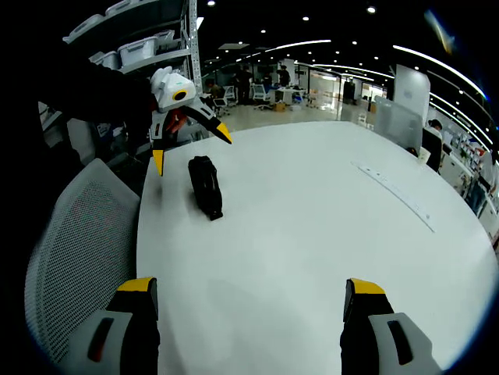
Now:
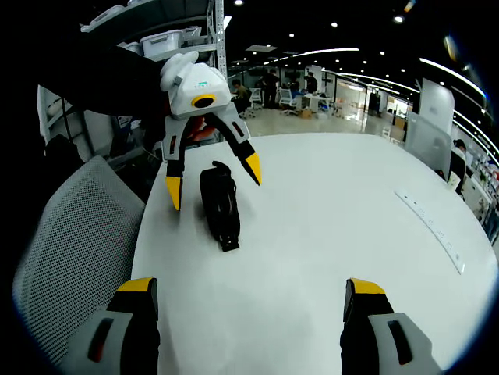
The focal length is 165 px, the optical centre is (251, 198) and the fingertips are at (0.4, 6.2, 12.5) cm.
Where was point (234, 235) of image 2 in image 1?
[218, 207]
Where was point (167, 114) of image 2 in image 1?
[153, 109]
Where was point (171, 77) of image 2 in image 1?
[158, 83]
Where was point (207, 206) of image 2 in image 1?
[195, 184]
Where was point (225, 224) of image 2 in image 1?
[209, 199]
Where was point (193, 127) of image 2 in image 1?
[170, 121]
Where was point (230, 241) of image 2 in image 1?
[215, 211]
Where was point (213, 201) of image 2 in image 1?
[200, 180]
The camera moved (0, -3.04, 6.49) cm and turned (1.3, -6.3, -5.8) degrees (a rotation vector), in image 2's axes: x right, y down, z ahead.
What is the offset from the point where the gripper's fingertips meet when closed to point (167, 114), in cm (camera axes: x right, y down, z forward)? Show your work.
Same point in image 1: (153, 109)
Lens distortion: too large to triangulate
Depth ≈ 19.1 cm
Right of the camera ≈ -12.0 cm
Down from the camera ≈ -11.9 cm
From the fingertips = (right, down, depth) - fingertips = (-12.0, -11.9, 19.1) - (0.4, 6.2, 12.5) = (-12.4, -18.1, 6.6) cm
Would closing now pinch that exact spot? no
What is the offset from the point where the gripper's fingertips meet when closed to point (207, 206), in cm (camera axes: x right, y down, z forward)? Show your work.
Same point in image 1: (195, 184)
Lens distortion: too large to triangulate
Depth ≈ 22.3 cm
Right of the camera = (x - centre x) × depth / focal length = (207 - 251) × 22.3 / 165 = -5.9 cm
Down from the camera = (y - centre y) × depth / focal length = (206 - 198) × 22.3 / 165 = 1.1 cm
From the fingertips = (right, down, depth) - fingertips = (-5.9, 1.1, 22.3) - (0.4, 6.2, 12.5) = (-6.3, -5.1, 9.8) cm
Would closing now pinch that exact spot? no
